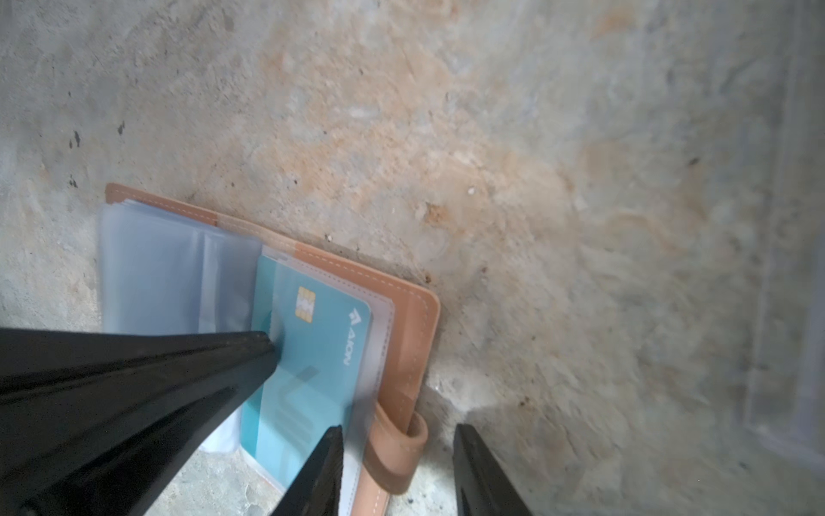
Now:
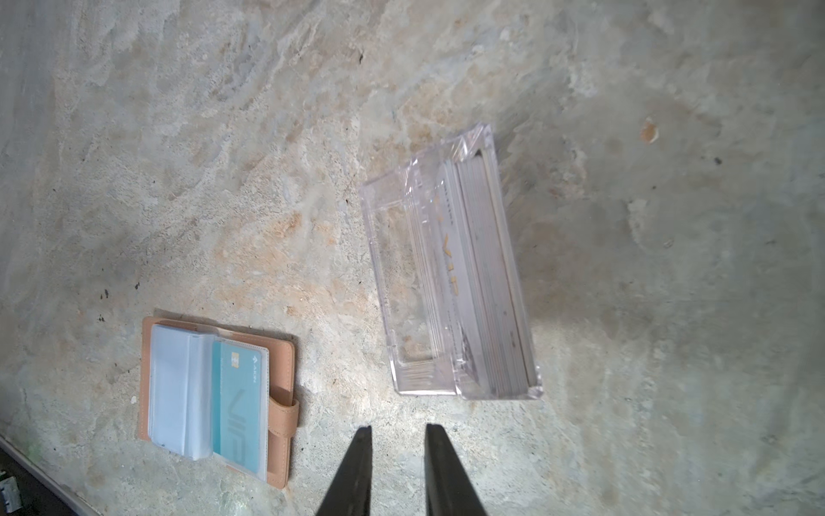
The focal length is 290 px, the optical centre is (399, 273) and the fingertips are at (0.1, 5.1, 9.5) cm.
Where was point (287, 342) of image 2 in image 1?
[423, 293]
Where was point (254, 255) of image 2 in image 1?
[354, 67]
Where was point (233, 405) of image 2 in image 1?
[291, 389]
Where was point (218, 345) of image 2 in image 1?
[270, 265]
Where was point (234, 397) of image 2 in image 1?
[294, 377]
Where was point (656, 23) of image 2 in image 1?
out of view
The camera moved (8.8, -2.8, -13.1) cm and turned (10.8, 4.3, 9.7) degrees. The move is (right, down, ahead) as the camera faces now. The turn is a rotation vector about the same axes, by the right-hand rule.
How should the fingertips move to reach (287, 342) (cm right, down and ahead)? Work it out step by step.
In image 1: (423, 293)
Lens distortion: small
Without the rotation = (423, 293) rotated by (-10.8, -4.3, -9.7) degrees = (409, 346)
Parallax in x = 409 - 287 = 122 px
Pixels from centre = 409 - 399 = 10 px
Depth = (focal length * move right - pixels from centre * move ahead) / parallax = (290 * 8.8 - 10 * (-13.1)) / 122 = (2552 - (-131)) / 122 = 2683 / 122 = 22.0 cm
Right of the camera: about -8.5 cm
Down from the camera: about 4.8 cm
Offset = (right, down, depth) - fingertips = (-8.5, 4.8, 22.0) - (0.1, 5.1, 9.5) = (-8.6, -0.3, 12.5) cm
Between the fingers? no
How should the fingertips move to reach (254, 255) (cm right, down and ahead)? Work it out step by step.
In image 1: (354, 67)
Lens distortion: small
Without the rotation = (354, 67) rotated by (-10.8, -4.3, -9.7) degrees = (310, 148)
Parallax in y = 148 - 255 = -107 px
Pixels from centre = 148 - 273 = -125 px
Depth = (focal length * move down - pixels from centre * move ahead) / parallax = (290 * (-2.8) - (-125) * (-13.1)) / (-107) = (-812 - 1637.5) / (-107) = -2449.5 / (-107) = 22.9 cm
Right of the camera = (x - centre x) * depth / focal length = (254 - 399) * 22.9 / 290 = -11.4 cm
Down from the camera = (y - centre y) * depth / focal length = (255 - 273) * 22.9 / 290 = -1.4 cm
Offset = (right, down, depth) - fingertips = (-11.4, -1.4, 22.9) - (0.1, 5.1, 9.5) = (-11.5, -6.5, 13.4) cm
Between the fingers? no
